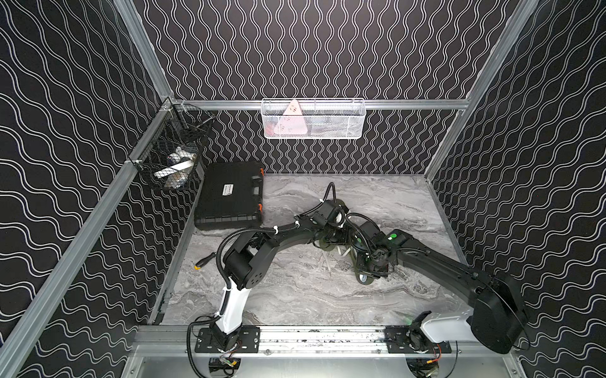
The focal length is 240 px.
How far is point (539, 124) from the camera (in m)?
0.663
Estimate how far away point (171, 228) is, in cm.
97.8
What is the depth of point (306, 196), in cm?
115.2
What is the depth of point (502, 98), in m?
0.805
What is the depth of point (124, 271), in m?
0.713
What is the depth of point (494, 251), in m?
0.821
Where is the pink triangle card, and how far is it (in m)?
(285, 124), 0.897 m
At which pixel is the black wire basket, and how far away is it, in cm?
(169, 155), 85.6 cm
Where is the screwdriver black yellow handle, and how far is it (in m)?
(202, 261), 0.915 m
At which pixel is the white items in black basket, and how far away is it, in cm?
(180, 163), 76.1 cm
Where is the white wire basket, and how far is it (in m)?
(330, 122), 0.966 m
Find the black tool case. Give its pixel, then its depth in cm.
(231, 195), 105.4 cm
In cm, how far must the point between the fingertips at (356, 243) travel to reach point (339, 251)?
9.0
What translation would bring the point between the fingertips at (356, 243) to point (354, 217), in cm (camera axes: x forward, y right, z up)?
-6.1, -2.0, 10.3
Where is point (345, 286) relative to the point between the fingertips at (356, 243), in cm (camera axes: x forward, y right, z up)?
-2.3, -4.7, -15.8
